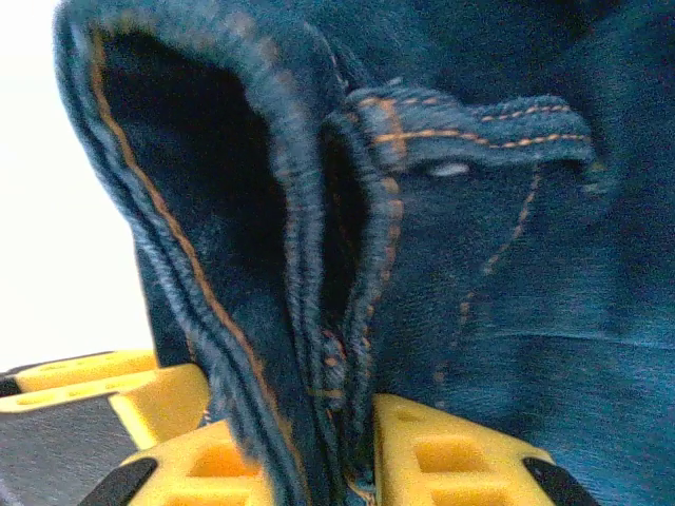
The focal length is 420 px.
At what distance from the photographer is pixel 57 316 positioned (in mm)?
232

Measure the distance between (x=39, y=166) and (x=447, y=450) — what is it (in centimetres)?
22.0

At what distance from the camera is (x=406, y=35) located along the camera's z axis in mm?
111

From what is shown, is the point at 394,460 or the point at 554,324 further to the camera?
the point at 554,324

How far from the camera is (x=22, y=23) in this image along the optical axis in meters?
0.17

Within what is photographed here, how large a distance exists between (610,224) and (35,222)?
0.25 m

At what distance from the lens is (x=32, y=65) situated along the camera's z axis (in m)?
0.18

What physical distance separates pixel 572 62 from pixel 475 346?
0.07 meters

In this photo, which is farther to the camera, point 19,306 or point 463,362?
point 19,306

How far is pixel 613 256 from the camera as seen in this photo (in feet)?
0.34

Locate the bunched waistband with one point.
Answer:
[348, 264]

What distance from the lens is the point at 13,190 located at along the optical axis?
0.695 ft

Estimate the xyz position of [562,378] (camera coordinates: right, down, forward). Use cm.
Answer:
(5.9, 3.2, 10.8)

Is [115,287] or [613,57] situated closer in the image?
[613,57]

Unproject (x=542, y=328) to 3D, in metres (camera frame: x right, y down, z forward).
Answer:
(0.054, 0.019, 0.109)

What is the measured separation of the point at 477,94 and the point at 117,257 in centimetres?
17.1

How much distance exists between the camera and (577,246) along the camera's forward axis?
0.10 meters

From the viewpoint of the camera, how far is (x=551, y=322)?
10.8 centimetres
